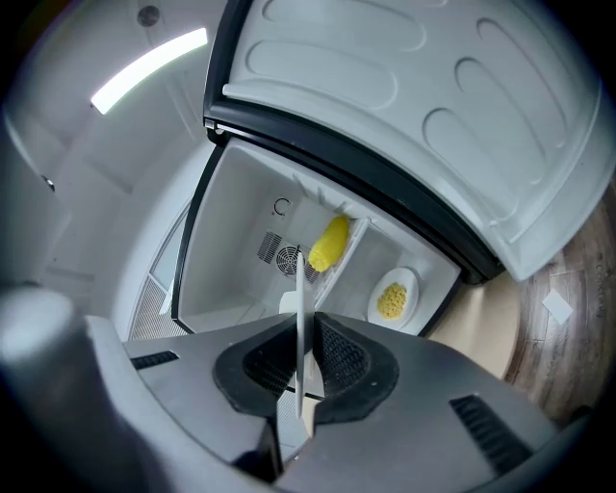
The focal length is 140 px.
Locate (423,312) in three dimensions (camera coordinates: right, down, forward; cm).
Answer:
(19.8, 11.9, 19.9)

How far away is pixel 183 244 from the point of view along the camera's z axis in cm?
19.8

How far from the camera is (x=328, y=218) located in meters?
0.378

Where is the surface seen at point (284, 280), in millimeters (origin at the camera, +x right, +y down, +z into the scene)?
(-72, 110, 416)

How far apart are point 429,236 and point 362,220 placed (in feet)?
0.308

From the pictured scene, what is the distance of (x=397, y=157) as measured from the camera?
0.340ft

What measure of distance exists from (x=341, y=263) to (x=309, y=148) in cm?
15.9

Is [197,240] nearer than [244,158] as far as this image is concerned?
No

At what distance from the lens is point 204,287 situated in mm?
300

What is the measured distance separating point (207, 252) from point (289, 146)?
260 mm

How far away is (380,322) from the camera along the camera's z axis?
0.268 meters

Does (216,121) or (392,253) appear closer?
(216,121)

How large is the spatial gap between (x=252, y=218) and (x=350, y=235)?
279 mm

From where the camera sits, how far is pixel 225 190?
0.228m

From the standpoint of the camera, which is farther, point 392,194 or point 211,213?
point 211,213

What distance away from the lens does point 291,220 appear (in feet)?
1.272

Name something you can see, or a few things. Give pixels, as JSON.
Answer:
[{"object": "plate", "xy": [299, 289]}]

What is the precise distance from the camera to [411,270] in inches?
10.37
